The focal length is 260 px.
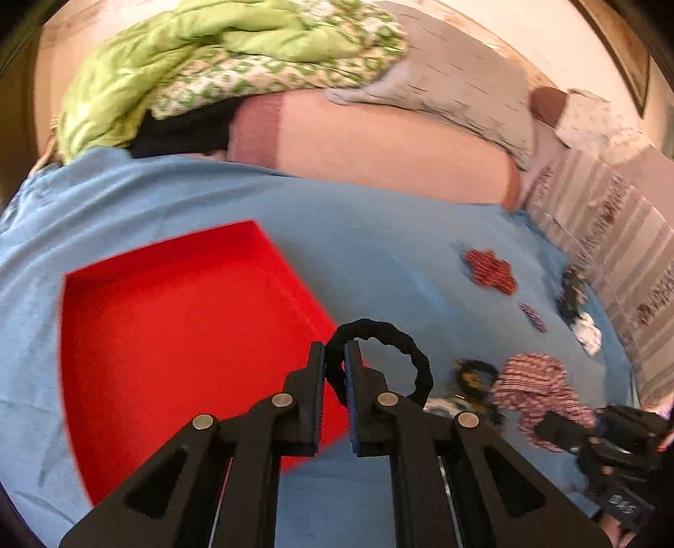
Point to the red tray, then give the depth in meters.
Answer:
(168, 329), 0.194 meters

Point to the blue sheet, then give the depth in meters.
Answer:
(294, 219), 0.360 meters

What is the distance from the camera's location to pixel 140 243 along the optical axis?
25.5 centimetres

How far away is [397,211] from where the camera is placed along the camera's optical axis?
0.45 meters

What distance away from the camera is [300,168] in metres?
0.49

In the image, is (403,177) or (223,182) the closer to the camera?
(223,182)

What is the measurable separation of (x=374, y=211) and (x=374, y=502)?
41.2 centimetres

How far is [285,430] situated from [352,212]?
1.246 ft

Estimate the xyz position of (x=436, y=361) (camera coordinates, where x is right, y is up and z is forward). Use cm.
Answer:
(10.5, -8.2, 24.4)

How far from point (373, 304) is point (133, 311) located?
9.92 inches

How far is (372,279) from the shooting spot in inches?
12.17

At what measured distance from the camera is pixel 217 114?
0.41m

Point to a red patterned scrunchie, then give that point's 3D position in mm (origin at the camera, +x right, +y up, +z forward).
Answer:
(490, 269), at (237, 18, 344)

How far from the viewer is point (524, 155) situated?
57.2cm

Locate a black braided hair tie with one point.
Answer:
(404, 342)

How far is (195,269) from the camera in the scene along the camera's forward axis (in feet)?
0.81

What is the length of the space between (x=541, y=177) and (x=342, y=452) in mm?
886

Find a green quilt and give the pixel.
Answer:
[189,63]

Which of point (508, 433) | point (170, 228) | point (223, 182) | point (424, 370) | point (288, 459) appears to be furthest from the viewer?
point (223, 182)

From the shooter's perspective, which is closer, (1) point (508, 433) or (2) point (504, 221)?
(1) point (508, 433)

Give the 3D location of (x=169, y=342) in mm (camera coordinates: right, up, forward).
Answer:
(-143, -53, 186)

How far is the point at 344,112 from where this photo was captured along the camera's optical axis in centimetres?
44.4

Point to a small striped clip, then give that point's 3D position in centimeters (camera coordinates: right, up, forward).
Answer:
(533, 316), at (32.1, -5.6, 32.8)
